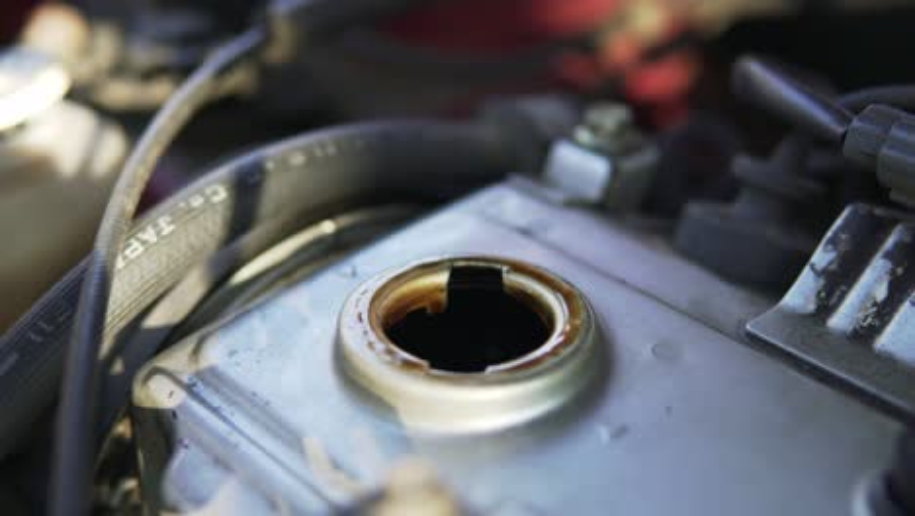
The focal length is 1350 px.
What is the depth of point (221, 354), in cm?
25.1
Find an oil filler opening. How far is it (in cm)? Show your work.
Location: (468, 343)
Edges: (337, 341), (597, 343)
Apparent size = √((597 − 337)² + (343 − 341)²) = 260 px
True size ≈ 4.8 cm
Distance from the camera = focal length × true size / apparent size = 1350 × 4.8 / 260 = 24.9 cm
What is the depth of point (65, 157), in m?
0.328
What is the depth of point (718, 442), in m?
0.234
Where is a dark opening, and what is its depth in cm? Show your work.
Location: (472, 325)
Edges: (388, 337), (538, 315)
Apparent size = √((538 − 388)² + (337 − 315)²) = 152 px
True size ≈ 2.9 cm
Distance from the camera = focal length × true size / apparent size = 1350 × 2.9 / 152 = 25.8 cm
